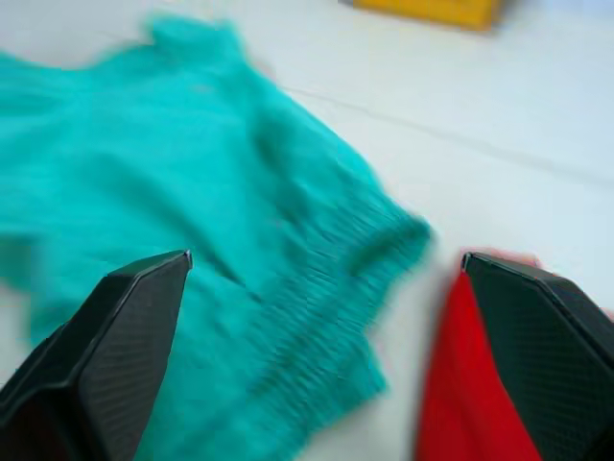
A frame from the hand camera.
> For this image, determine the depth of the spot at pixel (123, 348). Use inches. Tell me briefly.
The z-distance from the camera to the spot at pixel (123, 348) is 2.5 inches.
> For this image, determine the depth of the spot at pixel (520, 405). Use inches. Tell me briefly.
The z-distance from the camera to the spot at pixel (520, 405) is 3.0 inches.
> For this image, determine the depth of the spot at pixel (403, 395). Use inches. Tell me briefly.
The z-distance from the camera to the spot at pixel (403, 395) is 5.9 inches.
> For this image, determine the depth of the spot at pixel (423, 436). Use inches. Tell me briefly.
The z-distance from the camera to the spot at pixel (423, 436) is 5.5 inches.
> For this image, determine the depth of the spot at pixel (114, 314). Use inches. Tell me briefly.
The z-distance from the camera to the spot at pixel (114, 314) is 2.5 inches.
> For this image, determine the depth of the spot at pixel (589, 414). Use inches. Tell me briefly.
The z-distance from the camera to the spot at pixel (589, 414) is 2.3 inches.
